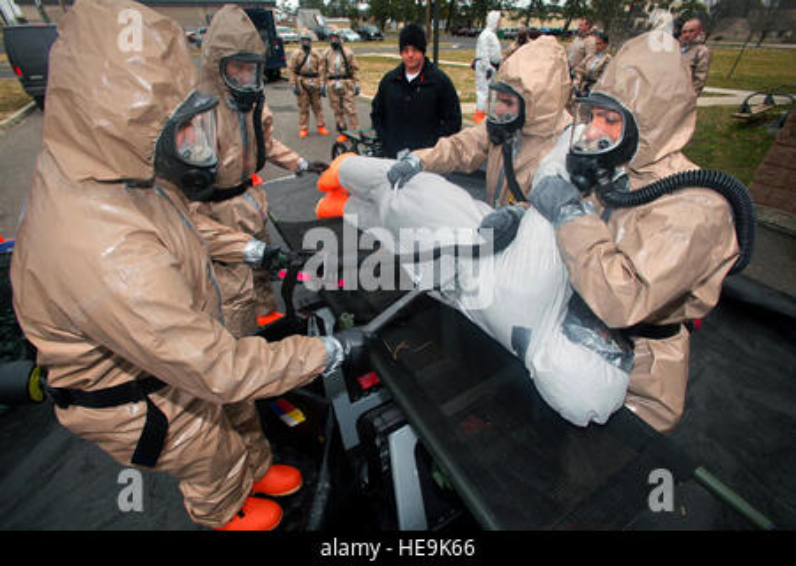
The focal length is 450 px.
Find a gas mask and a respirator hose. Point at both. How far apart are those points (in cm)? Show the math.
Gas mask: pixel (190, 147), depth ~ 102.9 cm
Respirator hose: pixel (701, 181), depth ~ 94.9 cm
Difference in the image plane ~ 112.9 cm
Depth difference = 102.9 - 94.9 = 8.0 cm
Straight-line distance = sqrt(difference in the image plane**2 + depth difference**2) = sqrt(112.9**2 + 8.0**2) = 113.2 cm
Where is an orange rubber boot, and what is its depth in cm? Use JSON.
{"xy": [255, 515], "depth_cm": 141.7}
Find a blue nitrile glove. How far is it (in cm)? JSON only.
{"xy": [558, 200], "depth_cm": 105.9}
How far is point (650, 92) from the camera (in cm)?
102.7
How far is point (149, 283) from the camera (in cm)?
87.2
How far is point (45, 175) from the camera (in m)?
0.898
